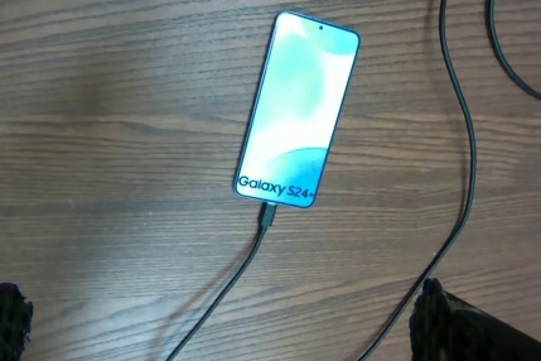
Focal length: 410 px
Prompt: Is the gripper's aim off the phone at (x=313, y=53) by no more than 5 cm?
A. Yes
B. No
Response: B

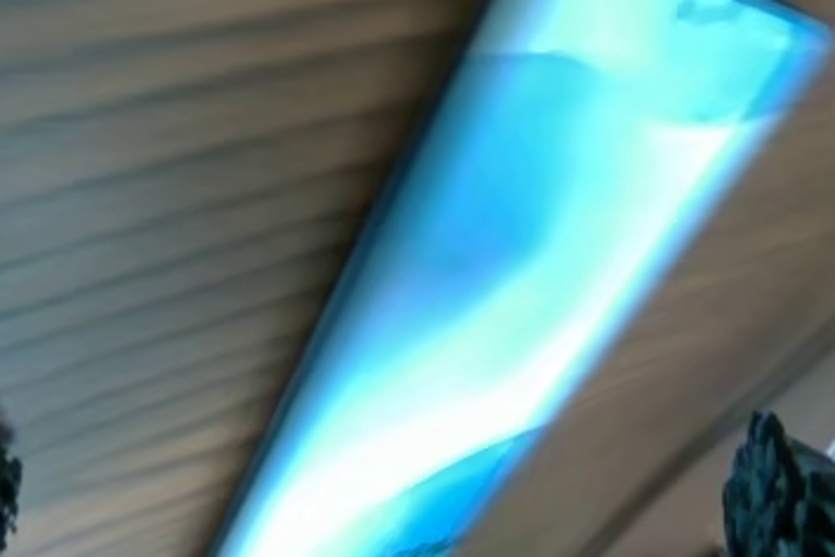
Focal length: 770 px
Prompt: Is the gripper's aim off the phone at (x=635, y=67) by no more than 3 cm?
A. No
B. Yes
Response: A

